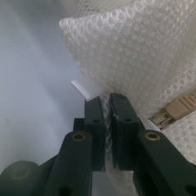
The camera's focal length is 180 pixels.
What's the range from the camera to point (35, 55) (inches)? Approx. 6.7in
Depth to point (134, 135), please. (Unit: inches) Approx. 3.0in
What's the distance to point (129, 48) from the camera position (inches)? Approx. 3.6in
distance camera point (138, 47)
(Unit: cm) Approx. 9.2cm
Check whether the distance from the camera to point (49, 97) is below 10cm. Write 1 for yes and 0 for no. 0
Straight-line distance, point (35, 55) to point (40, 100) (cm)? Approx. 5.1cm
